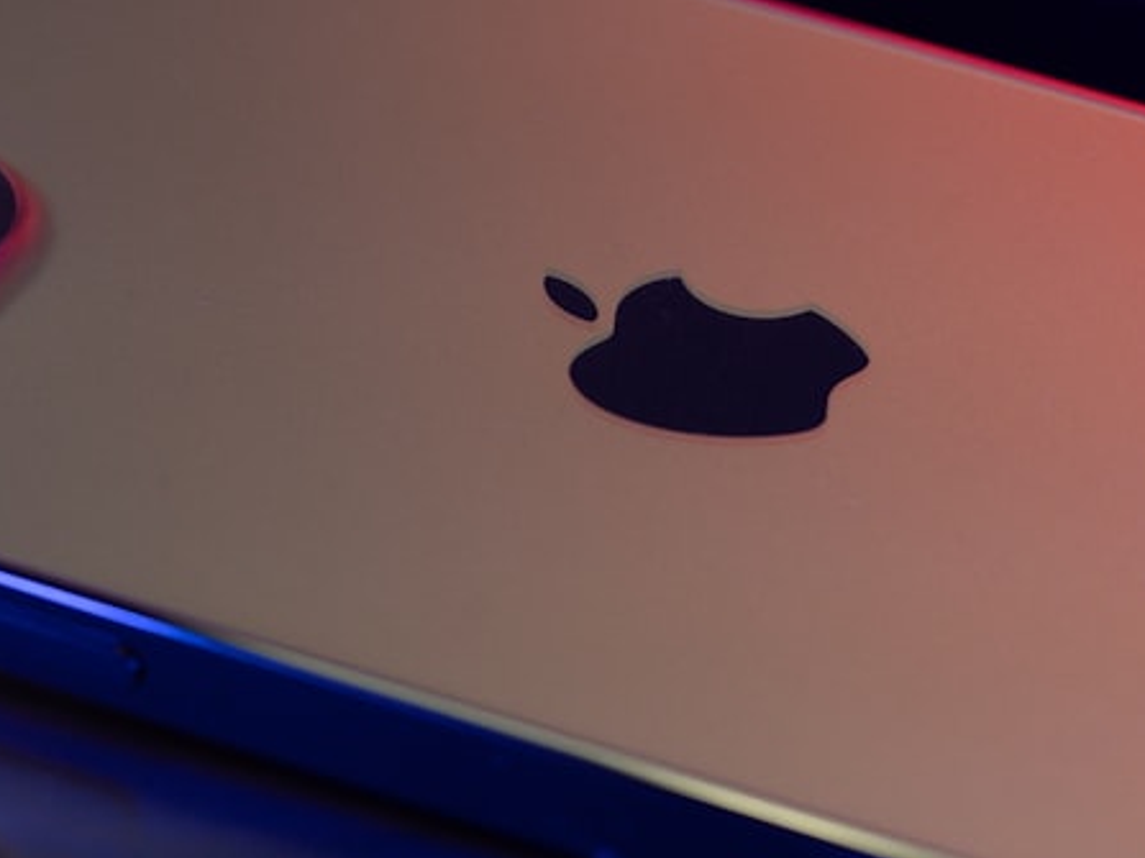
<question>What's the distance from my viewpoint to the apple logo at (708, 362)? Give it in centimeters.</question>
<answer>The depth is 27.1 cm.</answer>
